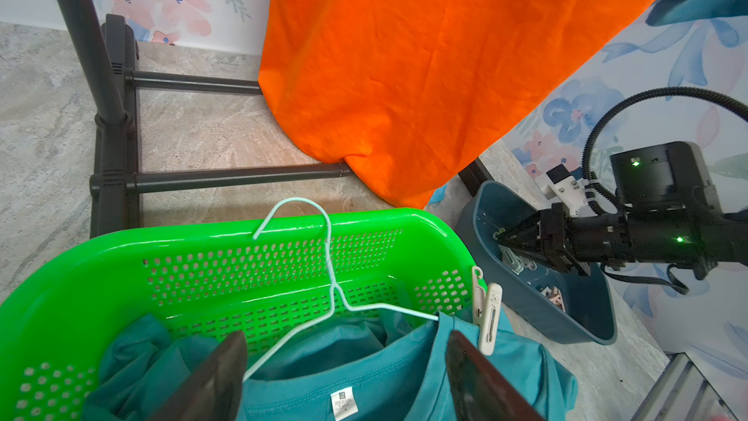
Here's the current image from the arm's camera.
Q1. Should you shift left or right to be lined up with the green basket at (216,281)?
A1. left

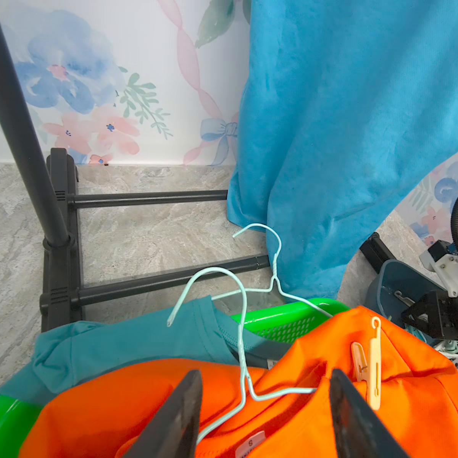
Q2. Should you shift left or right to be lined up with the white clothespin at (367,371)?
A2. right

